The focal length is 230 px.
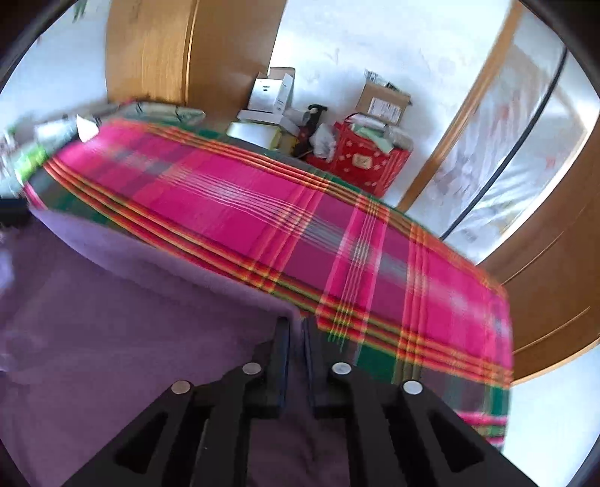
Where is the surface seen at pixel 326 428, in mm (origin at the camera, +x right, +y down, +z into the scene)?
(17, 102, 114)

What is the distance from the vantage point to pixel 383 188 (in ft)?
3.128

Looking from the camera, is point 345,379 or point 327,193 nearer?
point 345,379

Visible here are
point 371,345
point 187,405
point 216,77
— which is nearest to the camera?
point 187,405

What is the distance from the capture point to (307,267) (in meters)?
0.191

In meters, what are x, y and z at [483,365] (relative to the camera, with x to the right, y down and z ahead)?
(0.211, 0.117, 0.177)

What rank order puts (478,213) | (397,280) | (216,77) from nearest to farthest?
(397,280) < (216,77) < (478,213)

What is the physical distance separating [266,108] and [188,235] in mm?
1061

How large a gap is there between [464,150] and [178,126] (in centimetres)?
139.6

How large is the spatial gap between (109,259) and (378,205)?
28.2 cm

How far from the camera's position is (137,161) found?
0.214m

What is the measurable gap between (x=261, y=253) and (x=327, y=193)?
0.370ft

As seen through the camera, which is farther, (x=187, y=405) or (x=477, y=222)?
(x=477, y=222)

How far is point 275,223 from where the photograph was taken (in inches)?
8.19

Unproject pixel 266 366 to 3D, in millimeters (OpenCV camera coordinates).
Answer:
(-12, 40, 82)

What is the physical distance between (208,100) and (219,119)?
0.470 ft

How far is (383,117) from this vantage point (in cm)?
75.9

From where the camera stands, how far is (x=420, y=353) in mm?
172

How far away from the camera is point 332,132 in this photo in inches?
38.11

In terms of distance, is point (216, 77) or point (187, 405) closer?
point (187, 405)

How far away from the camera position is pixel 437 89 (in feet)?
2.101

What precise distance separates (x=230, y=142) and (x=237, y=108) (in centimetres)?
94.8

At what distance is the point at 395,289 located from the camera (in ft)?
0.667
